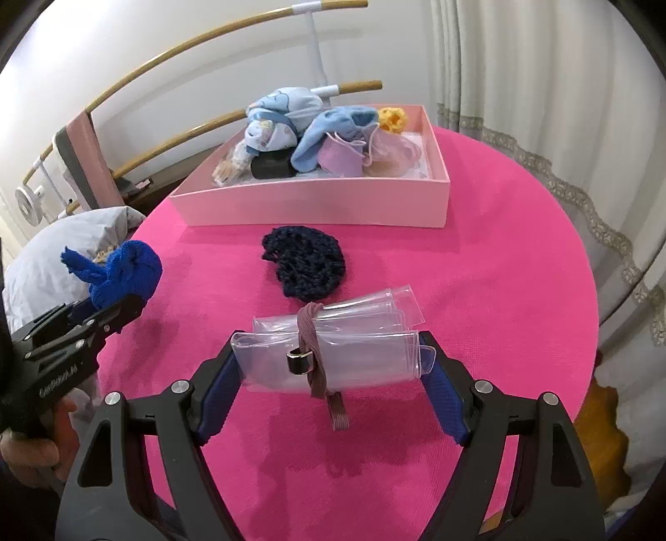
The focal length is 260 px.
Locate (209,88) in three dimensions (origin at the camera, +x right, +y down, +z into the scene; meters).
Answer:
(-0.713, -1.076, 1.125)

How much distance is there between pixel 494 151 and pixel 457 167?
99 millimetres

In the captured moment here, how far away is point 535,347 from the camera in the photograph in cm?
12.6

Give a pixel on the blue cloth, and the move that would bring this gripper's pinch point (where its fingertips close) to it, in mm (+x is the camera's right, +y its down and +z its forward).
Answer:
(117, 266), offset (-148, -38, 4)

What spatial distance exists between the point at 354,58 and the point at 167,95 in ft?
3.82

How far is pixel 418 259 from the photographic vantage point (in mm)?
192

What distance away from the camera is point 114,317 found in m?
0.13

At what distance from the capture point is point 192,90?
3.621 feet

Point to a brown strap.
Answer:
[310,333]

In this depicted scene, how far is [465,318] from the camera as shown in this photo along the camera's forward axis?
153mm

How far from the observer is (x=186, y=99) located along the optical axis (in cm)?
113.3

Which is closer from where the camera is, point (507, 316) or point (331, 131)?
point (507, 316)

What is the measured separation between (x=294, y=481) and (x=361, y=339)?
9.8 centimetres

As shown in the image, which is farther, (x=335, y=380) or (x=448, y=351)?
(x=448, y=351)

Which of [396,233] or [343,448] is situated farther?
[396,233]

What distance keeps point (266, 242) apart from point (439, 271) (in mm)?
138

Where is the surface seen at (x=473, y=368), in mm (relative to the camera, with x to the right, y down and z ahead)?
(88, 60, 130)

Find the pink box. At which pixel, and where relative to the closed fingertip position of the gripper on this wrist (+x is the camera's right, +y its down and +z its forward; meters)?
(316, 204), offset (-0.012, -0.093, 0.091)

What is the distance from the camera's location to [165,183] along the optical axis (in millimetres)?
1223

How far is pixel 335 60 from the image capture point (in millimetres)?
1159

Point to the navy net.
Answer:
(306, 262)
